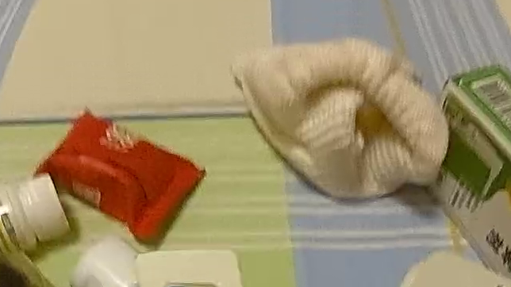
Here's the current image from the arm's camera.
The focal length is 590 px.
<question>Toward the white knitted sock: must the red packet shift left or right in the frame?</question>
<answer>right</answer>
<question>Could you check if the small pill bottle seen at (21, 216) is to the left or right of the white knitted sock in this image?</question>
<answer>left</answer>
<question>Based on the photo, is the red packet too wide to grip with fingers that open to 7.7 centimeters? Answer yes or no.</question>
<answer>no</answer>
<question>Which way, up or down in the image, would the white knitted sock have to slide to end up at the small pill bottle?</question>
<answer>down</answer>
